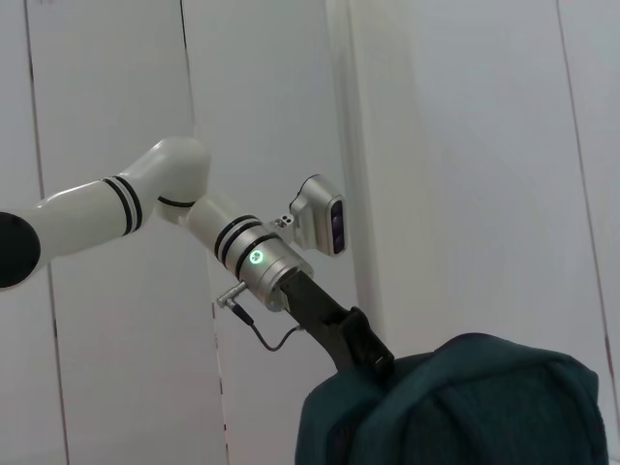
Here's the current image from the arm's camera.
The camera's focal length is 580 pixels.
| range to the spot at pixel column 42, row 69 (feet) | 5.0 |
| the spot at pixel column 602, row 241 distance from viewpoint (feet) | 2.2 |
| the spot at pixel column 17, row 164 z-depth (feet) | 5.0 |
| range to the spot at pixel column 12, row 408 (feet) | 4.8 |
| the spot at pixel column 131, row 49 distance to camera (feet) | 5.1 |
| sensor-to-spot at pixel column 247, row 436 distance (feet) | 5.1 |
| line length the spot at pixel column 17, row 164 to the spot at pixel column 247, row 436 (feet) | 3.0 |
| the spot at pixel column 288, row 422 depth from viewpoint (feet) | 5.1 |
